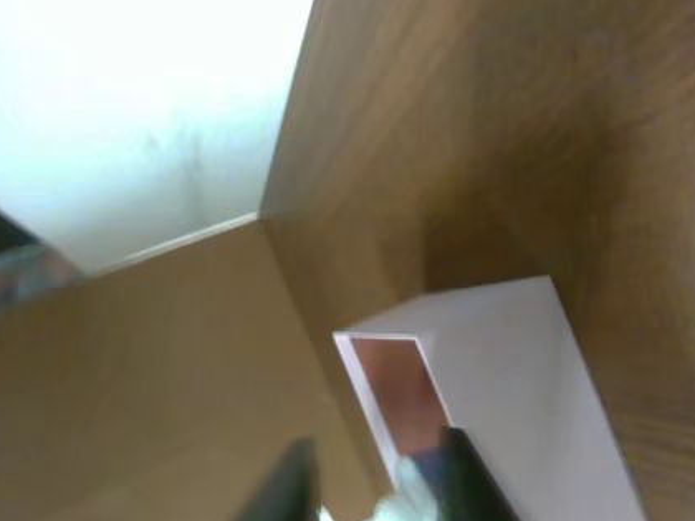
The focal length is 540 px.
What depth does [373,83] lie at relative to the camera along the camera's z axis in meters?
0.43

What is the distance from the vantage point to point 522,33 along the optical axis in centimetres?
26.4

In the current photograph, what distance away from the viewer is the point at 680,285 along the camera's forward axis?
0.23m

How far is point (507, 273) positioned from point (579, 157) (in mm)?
112

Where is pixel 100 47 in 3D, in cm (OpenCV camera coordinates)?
(-20.3, -17.5, 44.4)

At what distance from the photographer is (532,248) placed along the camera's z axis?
320 mm

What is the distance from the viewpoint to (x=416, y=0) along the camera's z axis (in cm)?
33.8

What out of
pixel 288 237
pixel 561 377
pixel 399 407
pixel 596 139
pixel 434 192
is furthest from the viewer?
pixel 288 237

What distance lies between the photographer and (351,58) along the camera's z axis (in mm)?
456

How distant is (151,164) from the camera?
0.70 metres

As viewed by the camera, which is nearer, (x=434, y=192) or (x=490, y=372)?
(x=490, y=372)

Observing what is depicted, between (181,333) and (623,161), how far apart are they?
2.964ft

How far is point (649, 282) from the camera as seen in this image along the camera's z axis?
0.808 feet

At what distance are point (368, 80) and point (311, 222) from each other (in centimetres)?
34.4

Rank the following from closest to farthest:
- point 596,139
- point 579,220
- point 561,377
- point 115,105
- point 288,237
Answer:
1. point 596,139
2. point 579,220
3. point 561,377
4. point 115,105
5. point 288,237

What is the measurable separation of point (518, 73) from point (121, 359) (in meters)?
0.90

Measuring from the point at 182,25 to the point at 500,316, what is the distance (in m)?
0.36

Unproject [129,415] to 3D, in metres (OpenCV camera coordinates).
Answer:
(-0.386, 0.276, 0.954)

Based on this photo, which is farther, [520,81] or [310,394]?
[310,394]

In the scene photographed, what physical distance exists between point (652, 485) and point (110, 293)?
0.93 metres

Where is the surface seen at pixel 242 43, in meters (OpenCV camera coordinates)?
(-0.102, -0.211, 0.525)

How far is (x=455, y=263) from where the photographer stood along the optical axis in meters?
0.41

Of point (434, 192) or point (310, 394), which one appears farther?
point (310, 394)
